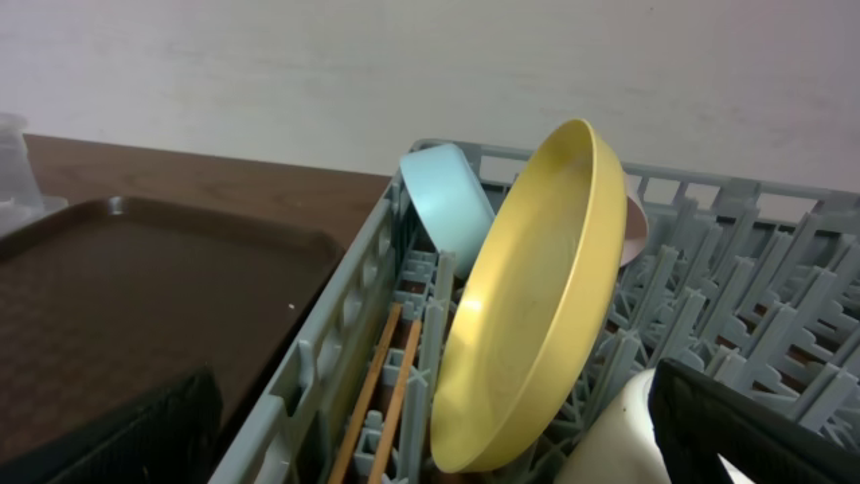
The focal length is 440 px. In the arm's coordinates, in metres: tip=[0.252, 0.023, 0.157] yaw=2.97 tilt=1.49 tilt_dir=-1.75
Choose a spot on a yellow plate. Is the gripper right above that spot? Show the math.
Yellow plate: at (532, 307)
Spot straight below the gripper: below the image
Gap right in the image ≈ 0.069 m
Gap up in the image ≈ 0.147 m
Image right, in the arm's axes = (cos(yaw), sin(yaw)) = (cos(2.97), sin(2.97)) = (-0.985, 0.171)
Image up, in the arm's axes = (-sin(yaw), cos(yaw)) = (-0.171, -0.985)
Move = gap right × image right + gap up × image up = 0.069 × (-0.985, 0.171) + 0.147 × (-0.171, -0.985) = (-0.093, -0.133) m
New position = tip + move = (0.252, 0.023) + (-0.093, -0.133) = (0.159, -0.110) m
Distance to move = √((-0.093)² + (-0.133)²) = 0.162 m
Lined up (within 0.02 m)? 0.162 ≥ 0.02, so no
